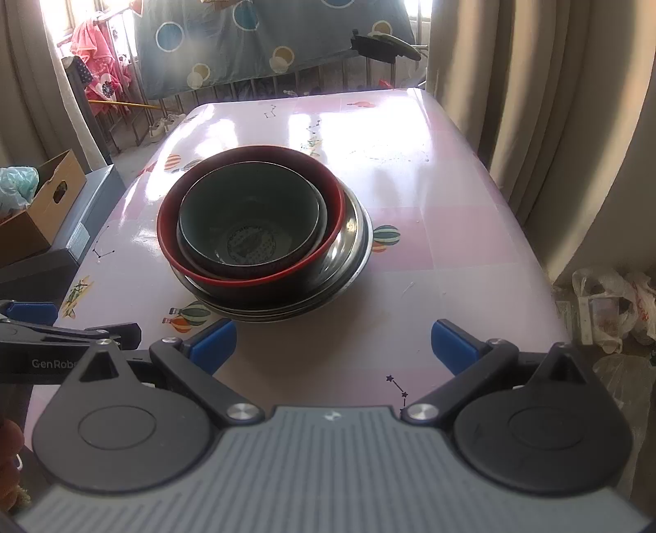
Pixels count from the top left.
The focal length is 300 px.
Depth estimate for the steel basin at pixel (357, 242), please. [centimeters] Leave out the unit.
29.5
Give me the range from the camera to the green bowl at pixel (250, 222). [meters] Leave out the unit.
0.297
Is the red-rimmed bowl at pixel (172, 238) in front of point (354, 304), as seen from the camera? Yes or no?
yes
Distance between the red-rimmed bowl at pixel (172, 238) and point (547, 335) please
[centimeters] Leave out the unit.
37.3
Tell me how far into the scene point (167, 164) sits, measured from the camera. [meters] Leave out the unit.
0.516
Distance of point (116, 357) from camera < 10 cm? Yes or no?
yes
